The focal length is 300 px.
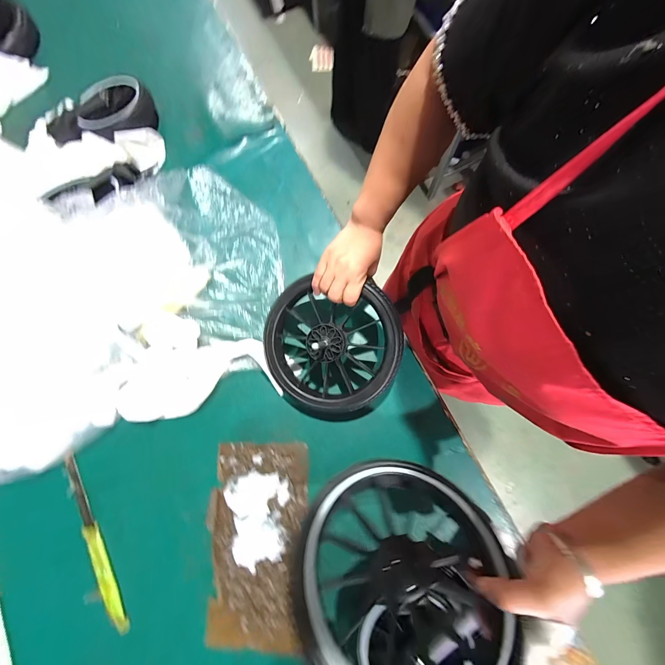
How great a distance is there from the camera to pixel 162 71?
74.5 cm

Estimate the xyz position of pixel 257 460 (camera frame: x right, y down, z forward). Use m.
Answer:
(-0.126, 0.216, 0.502)

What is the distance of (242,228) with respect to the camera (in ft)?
1.926

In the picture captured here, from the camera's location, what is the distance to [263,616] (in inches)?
17.81

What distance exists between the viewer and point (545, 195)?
7.35 inches

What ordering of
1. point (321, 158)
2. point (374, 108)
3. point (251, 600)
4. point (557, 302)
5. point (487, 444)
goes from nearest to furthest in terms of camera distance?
point (557, 302), point (251, 600), point (487, 444), point (374, 108), point (321, 158)

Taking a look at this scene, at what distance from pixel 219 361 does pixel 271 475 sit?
21.2 centimetres

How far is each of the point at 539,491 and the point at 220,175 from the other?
136.8 cm

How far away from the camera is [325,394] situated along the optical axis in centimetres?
50.8

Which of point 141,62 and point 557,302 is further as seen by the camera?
point 141,62

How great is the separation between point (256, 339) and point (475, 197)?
41.1cm

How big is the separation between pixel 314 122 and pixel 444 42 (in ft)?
4.696

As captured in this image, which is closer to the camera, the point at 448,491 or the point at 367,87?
the point at 448,491

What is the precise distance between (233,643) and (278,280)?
57.4cm

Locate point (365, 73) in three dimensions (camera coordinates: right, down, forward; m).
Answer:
(0.125, -0.985, 1.128)

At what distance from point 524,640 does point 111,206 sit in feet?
2.448

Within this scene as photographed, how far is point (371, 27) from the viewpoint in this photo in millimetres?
831

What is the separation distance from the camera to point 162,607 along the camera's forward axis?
47.9 cm

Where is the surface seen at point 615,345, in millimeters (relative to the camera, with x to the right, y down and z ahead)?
(187, 8, 196)

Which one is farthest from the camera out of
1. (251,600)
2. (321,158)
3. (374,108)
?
(321,158)

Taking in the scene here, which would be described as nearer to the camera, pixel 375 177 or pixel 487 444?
pixel 375 177

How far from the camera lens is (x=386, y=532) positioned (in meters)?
0.459

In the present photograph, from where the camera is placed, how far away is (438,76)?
0.298 m
